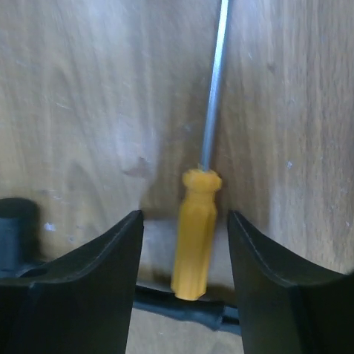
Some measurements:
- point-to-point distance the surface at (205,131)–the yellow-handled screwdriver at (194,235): 5.0 cm
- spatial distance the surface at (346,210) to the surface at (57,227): 15.5 cm
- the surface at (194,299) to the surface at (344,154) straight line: 10.4 cm
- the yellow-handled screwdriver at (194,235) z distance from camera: 13.9 cm
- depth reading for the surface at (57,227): 16.5 cm
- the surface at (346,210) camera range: 14.2 cm
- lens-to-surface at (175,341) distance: 18.3 cm
